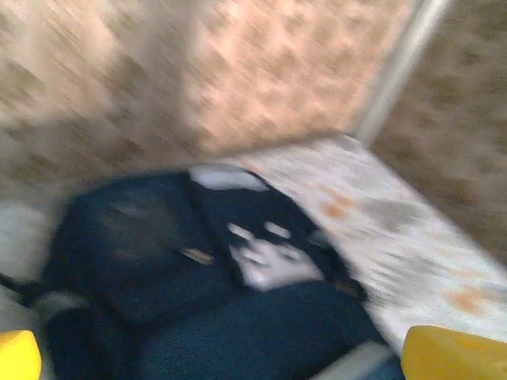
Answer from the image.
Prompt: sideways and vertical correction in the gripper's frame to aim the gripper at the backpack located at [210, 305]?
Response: 0.5 cm to the left, then 15.6 cm down.

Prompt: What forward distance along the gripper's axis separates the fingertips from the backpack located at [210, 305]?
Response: 20.0 cm.

